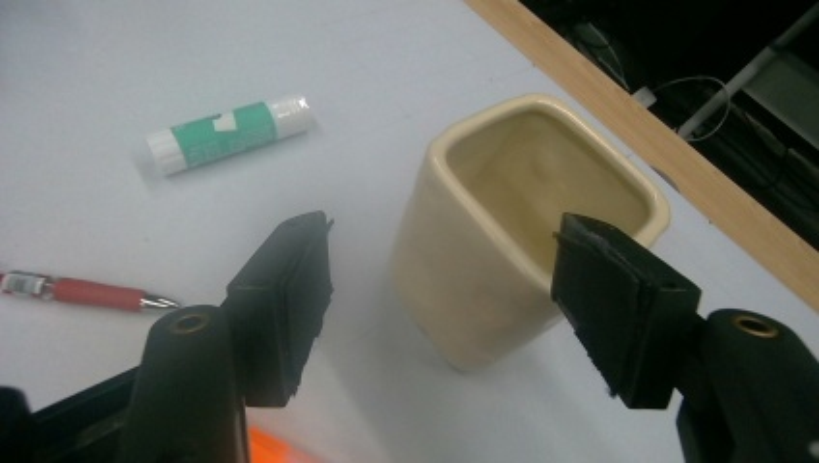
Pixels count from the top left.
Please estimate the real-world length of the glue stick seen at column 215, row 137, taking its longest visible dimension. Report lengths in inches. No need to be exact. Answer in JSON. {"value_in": 4}
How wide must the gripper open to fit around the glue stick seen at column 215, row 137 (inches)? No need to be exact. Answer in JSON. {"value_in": 1}
